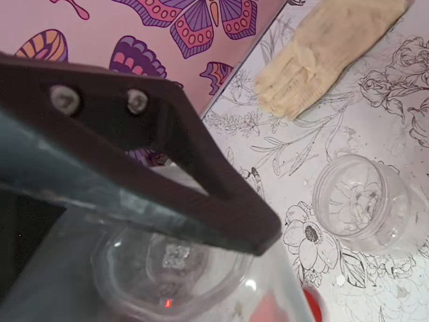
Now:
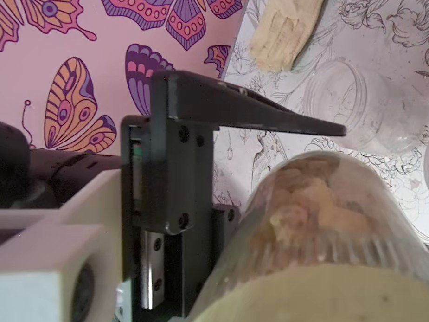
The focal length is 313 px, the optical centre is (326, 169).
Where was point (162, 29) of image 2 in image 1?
[166, 30]
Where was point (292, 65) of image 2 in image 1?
[297, 116]
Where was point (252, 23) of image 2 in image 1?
[263, 57]
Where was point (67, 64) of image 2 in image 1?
[45, 34]
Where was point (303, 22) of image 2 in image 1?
[319, 78]
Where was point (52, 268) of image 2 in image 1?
out of view
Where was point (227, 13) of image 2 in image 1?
[239, 35]
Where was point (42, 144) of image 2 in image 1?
out of view
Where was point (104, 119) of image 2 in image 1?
hidden
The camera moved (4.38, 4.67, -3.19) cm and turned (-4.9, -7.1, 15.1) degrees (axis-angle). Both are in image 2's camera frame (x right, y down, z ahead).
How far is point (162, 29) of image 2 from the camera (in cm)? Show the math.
Match in image 1: (166, 30)
Lens distortion: small, but non-square pixels can throw off triangulation
Depth by eye ≈ 59.2 cm
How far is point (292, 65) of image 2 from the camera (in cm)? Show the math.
Match in image 1: (297, 116)
Lens distortion: small, but non-square pixels can throw off triangulation
Depth by eye ≈ 49.4 cm
